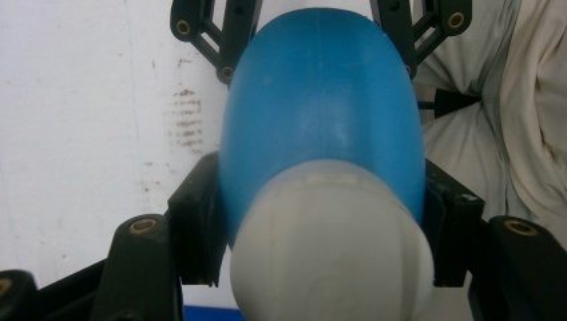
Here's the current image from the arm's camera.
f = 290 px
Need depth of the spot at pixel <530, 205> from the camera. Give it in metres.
0.413 metres
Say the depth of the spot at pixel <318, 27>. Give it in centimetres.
7.7 centimetres
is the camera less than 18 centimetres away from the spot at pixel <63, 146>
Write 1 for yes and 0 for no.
0
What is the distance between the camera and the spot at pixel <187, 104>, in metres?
0.326 metres
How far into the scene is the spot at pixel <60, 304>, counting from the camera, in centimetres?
6.4 centimetres
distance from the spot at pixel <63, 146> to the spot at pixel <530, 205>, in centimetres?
62.6 centimetres
